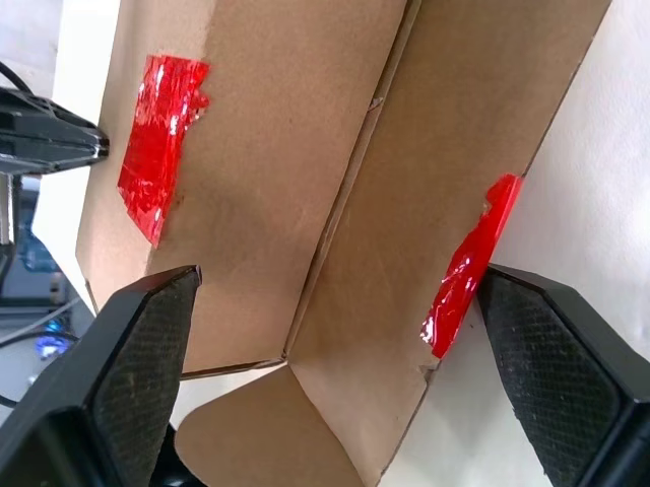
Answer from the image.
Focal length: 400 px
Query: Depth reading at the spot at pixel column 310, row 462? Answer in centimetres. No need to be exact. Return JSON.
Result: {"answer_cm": 12}
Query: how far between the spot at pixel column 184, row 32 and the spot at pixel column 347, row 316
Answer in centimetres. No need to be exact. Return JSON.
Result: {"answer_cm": 9}
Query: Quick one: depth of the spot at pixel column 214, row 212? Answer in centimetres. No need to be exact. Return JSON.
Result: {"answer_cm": 10}
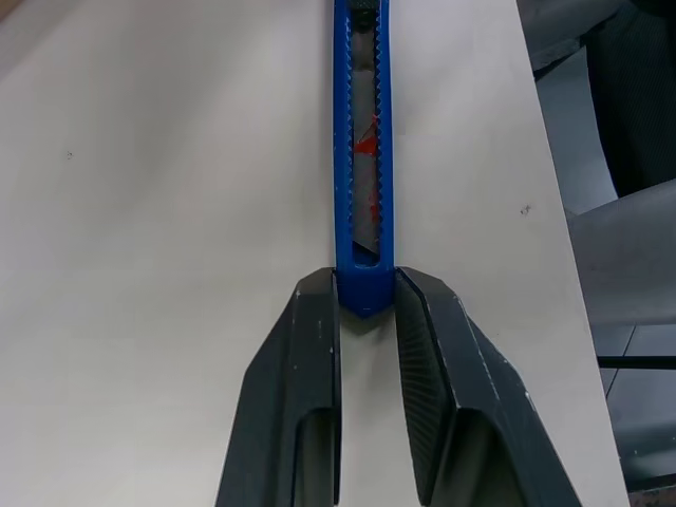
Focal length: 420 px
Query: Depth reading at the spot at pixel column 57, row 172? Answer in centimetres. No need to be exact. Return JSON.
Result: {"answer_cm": 11}
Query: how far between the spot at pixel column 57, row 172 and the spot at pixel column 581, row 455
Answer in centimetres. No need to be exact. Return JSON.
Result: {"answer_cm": 15}
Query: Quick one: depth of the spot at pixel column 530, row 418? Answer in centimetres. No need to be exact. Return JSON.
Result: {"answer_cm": 6}
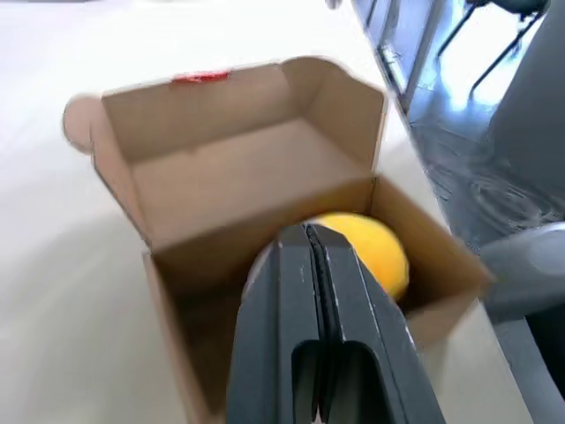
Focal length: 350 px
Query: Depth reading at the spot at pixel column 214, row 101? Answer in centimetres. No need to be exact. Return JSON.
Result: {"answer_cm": 27}
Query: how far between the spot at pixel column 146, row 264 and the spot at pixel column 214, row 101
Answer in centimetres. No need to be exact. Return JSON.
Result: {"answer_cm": 16}
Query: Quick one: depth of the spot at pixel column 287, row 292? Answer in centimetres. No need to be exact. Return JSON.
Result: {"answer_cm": 6}
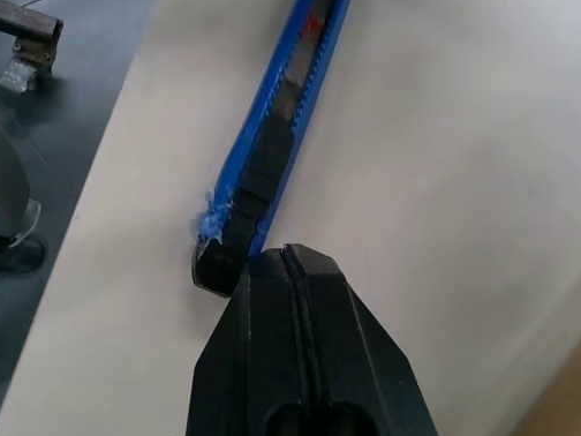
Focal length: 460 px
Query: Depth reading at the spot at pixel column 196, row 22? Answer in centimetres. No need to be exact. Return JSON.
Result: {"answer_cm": 12}
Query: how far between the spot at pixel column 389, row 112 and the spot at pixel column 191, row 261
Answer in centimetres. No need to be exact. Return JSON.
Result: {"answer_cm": 7}
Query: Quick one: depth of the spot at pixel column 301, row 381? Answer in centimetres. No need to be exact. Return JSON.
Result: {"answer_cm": 6}
